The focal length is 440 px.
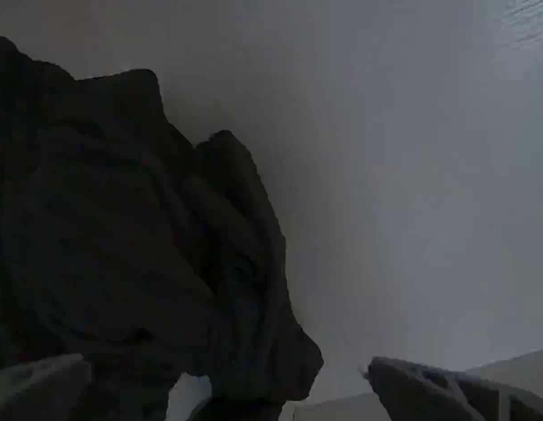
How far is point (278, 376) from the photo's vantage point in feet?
1.049

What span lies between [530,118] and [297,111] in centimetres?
19.8

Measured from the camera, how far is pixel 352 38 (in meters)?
0.376

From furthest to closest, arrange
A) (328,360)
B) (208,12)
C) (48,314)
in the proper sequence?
(328,360) > (208,12) > (48,314)

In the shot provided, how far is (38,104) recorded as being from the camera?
247 millimetres

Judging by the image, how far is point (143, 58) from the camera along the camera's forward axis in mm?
421

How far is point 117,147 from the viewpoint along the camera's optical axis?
23.7cm

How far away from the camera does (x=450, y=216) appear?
0.401m

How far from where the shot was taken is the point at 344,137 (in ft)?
1.321

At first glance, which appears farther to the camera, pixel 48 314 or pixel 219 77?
pixel 219 77

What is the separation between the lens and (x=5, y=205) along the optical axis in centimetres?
20.5

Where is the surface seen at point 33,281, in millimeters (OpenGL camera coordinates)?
(-113, -33, -196)

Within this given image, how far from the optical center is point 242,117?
0.418 m

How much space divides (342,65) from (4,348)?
1.091 ft

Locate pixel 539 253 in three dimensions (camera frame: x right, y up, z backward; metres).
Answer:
(0.246, -0.037, -0.391)

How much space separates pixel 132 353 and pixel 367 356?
30.9 cm

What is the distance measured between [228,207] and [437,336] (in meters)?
0.268

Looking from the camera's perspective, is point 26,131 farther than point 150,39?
No

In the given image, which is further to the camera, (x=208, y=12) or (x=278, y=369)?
(x=208, y=12)

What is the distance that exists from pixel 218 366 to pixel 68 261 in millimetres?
161

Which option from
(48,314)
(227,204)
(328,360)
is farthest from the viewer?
(328,360)

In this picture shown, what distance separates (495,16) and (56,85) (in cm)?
33.4

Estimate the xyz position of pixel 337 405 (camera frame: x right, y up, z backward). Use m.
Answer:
(0.077, -0.217, -0.475)
